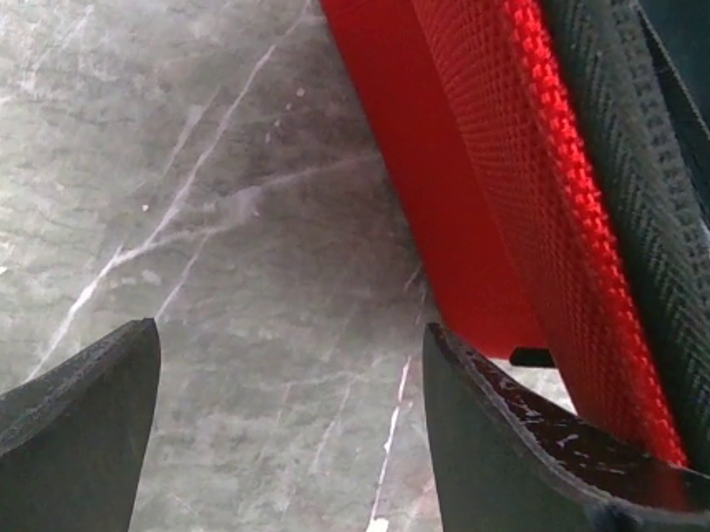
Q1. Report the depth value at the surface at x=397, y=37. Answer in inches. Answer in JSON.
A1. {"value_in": 12.0}

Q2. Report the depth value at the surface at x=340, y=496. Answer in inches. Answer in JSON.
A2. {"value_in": 13.8}

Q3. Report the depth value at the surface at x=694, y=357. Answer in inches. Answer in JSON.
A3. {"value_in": 5.1}

